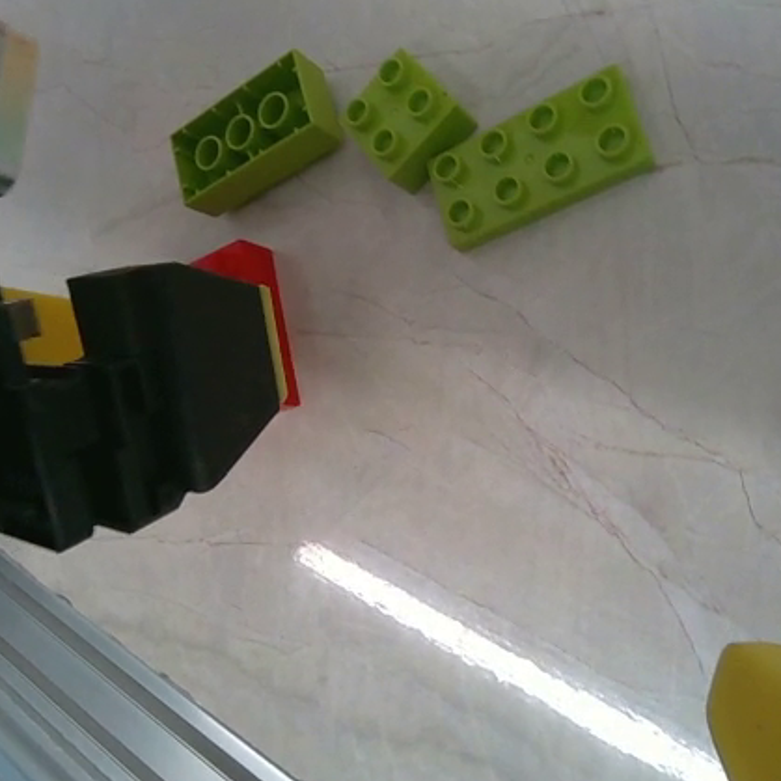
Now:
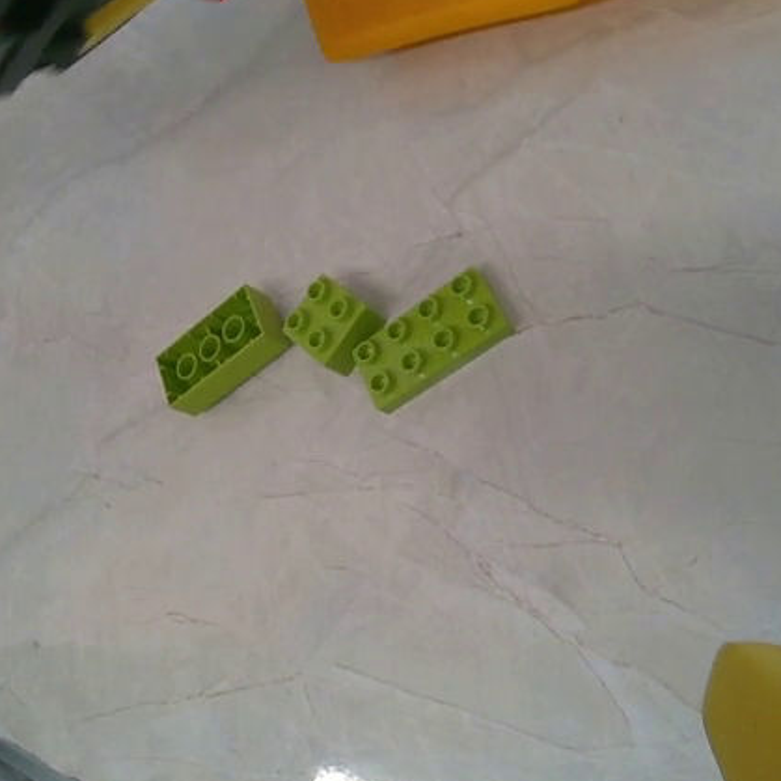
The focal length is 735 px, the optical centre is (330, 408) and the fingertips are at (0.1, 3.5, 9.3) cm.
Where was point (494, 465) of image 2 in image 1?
[594, 342]
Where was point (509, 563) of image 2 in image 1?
[591, 466]
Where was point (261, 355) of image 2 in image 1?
[307, 151]
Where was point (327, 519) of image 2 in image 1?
[368, 371]
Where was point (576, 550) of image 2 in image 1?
[682, 466]
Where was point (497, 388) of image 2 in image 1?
[616, 243]
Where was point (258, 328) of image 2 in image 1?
[306, 115]
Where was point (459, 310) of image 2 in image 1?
[587, 127]
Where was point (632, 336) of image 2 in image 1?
out of view
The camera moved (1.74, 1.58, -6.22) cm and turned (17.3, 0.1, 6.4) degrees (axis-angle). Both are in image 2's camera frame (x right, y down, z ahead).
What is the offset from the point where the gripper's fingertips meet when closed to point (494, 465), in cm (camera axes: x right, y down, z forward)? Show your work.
Same point in image 1: (594, 342)
Lens distortion: small
With the camera's turn undone = (594, 342) rotated by (-17.3, -0.1, -6.4) degrees = (599, 536)
Parallax in x = 599 - 494 = 105 px
Pixels from centre = 599 - 330 = 269 px
Depth = (focal length * move right - pixels from centre * move ahead) / parallax = (735 * 1.74 - 269 * (-6.22)) / 105 = (1278.9 - (-1673.18)) / 105 = 2952.08 / 105 = 28.1 cm
Right of the camera = (x - centre x) * depth / focal length = (494 - 330) * 28.1 / 735 = 6.3 cm
Down from the camera = (y - centre y) * depth / focal length = (465 - 408) * 28.1 / 735 = 2.2 cm
From the fingertips = (right, down, depth) - fingertips = (6.3, 2.2, 28.1) - (0.1, 3.5, 9.3) = (6.2, -1.3, 18.8) cm
Between the fingers? no
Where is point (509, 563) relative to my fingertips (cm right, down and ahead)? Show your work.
Same point in image 1: (591, 466)
Lens distortion: small
With the camera's turn undone = (591, 466) rotated by (-17.3, -0.1, -6.4) degrees = (625, 669)
Parallax in x = 625 - 509 = 116 px
Pixels from centre = 625 - 330 = 295 px
Depth = (focal length * move right - pixels from centre * move ahead) / parallax = (735 * 1.74 - 295 * (-6.22)) / 116 = (1278.9 - (-1834.9)) / 116 = 3113.8 / 116 = 26.8 cm
Right of the camera = (x - centre x) * depth / focal length = (509 - 330) * 26.8 / 735 = 6.5 cm
Down from the camera = (y - centre y) * depth / focal length = (563 - 408) * 26.8 / 735 = 5.7 cm
From the fingertips = (right, down, depth) - fingertips = (6.5, 5.7, 26.8) - (0.1, 3.5, 9.3) = (6.4, 2.2, 17.5) cm
Between the fingers? no
